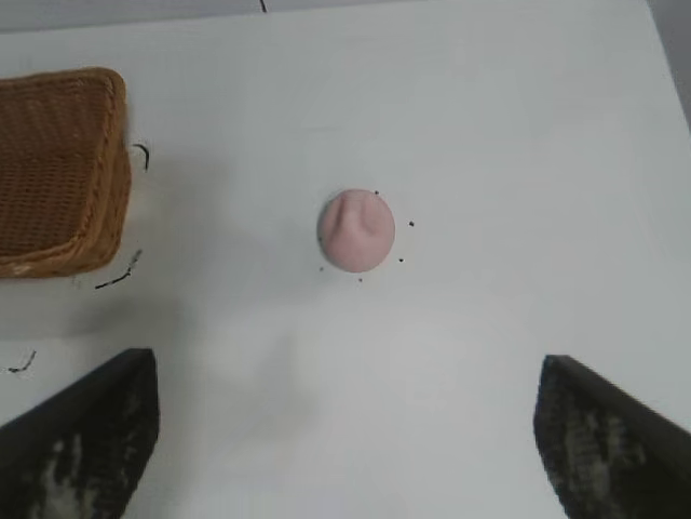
1. I need the actual distance from the peach at 356,229 to pixel 214,124, not the on-screen one.
About 8.1 in
2. What's the camera's distance to pixel 215,234?
About 18.8 in
3. Need the farther of the peach at 356,229 and the basket at 54,174 from the camera.
The basket
4. Estimate the camera's range to pixel 303,388.
About 16.2 in
5. How far does pixel 527,366 lie from the point of view of this shot?
About 15.8 in
6. depth from camera for pixel 368,66
About 21.6 in
